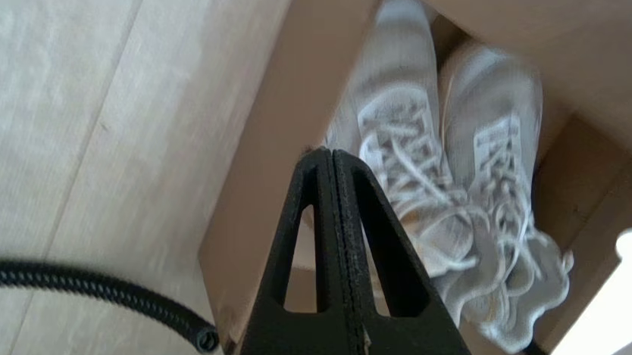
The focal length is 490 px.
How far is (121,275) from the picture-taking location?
40.4 centimetres

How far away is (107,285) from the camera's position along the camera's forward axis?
1.242 ft

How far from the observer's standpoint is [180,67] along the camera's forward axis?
1.177ft

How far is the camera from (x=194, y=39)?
355mm

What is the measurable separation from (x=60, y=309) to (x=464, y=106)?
0.37m

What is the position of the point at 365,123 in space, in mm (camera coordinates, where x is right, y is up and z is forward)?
(35, 39, 356)

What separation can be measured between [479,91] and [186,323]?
0.29 meters

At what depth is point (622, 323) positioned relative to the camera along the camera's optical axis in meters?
0.76

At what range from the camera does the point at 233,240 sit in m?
0.36

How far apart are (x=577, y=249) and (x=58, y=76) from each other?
1.538 feet

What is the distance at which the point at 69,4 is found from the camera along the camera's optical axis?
1.034 feet

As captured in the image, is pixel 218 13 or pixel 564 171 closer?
pixel 218 13

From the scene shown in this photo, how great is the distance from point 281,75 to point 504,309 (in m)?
0.25

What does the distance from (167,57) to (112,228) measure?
144mm

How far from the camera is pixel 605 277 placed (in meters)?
0.45

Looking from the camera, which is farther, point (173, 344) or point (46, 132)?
point (173, 344)

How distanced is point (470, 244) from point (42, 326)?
0.35 m

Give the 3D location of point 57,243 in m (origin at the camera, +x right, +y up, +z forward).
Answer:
(-0.204, -0.052, 0.372)

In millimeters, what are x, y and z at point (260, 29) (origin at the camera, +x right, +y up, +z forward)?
(-43, 112, 370)

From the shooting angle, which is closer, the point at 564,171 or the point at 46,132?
the point at 46,132

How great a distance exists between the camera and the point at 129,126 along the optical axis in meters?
0.36
